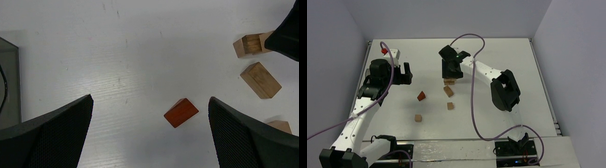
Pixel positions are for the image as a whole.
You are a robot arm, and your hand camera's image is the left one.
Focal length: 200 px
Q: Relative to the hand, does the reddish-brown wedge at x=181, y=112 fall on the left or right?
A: Right.
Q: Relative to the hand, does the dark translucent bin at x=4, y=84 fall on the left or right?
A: Left.
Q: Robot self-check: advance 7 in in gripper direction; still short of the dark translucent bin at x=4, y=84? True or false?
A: False.
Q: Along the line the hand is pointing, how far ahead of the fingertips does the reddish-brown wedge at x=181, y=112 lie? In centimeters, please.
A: About 8.0 cm.
